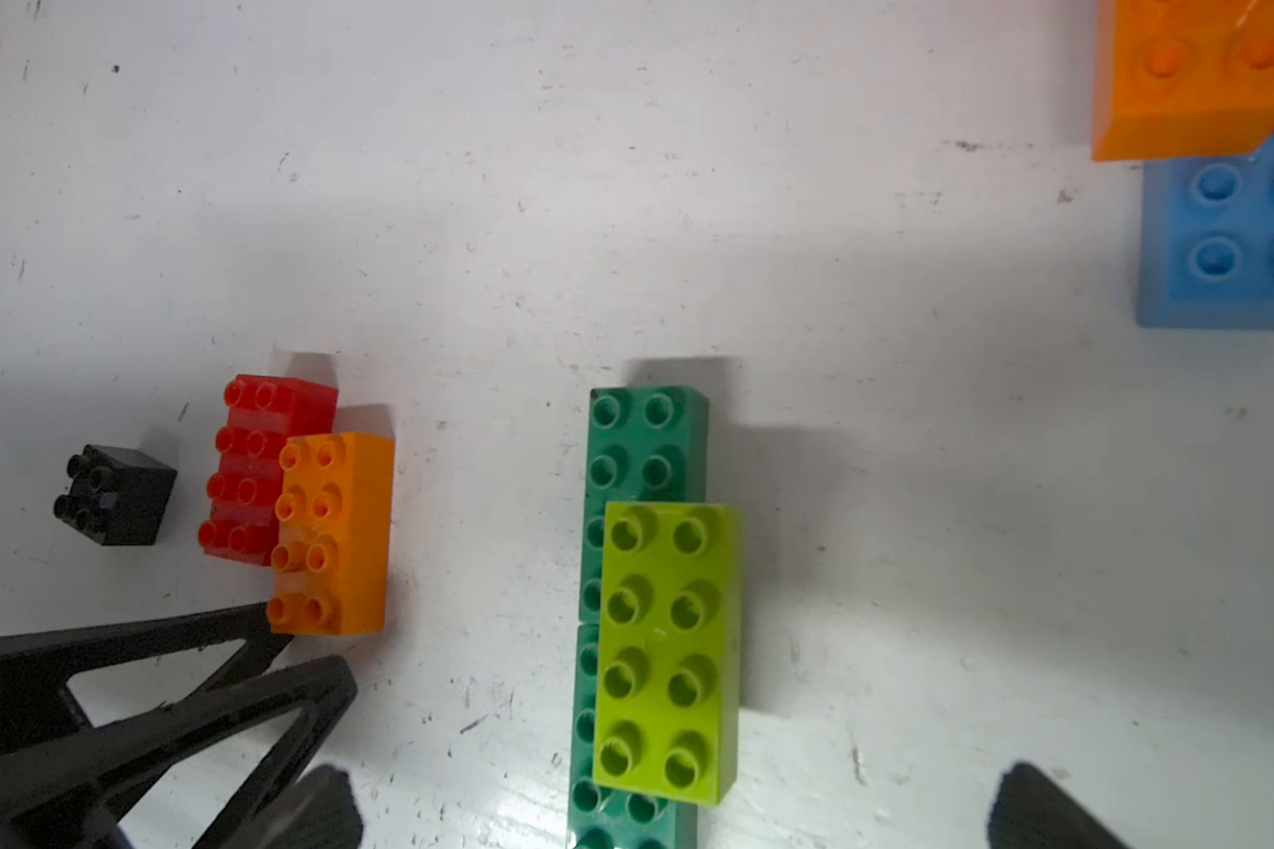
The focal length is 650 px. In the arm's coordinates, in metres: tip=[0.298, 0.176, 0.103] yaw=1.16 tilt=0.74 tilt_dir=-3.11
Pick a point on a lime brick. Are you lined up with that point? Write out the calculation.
Lime brick: pixel (667, 650)
Going straight down, the gripper lands at: (795, 692)
Error right in the image ≈ -0.023 m
Error up in the image ≈ 0.013 m
Image right, in the arm's axes = (cos(yaw), sin(yaw)) = (cos(1.16), sin(1.16)) = (0.399, 0.917)
Image up, in the arm's axes = (-sin(yaw), cos(yaw)) = (-0.917, 0.399)
Move = error right × image right + error up × image up = -0.023 × (0.399, 0.917) + 0.013 × (-0.917, 0.399) = (-0.021, -0.016) m
New position = tip + move = (0.298, 0.176) + (-0.021, -0.016) = (0.277, 0.160) m
Distance to move = √((-0.021)² + (-0.016)²) = 0.026 m
Lined up (within 0.02 m)? 0.026 ≥ 0.02, so no
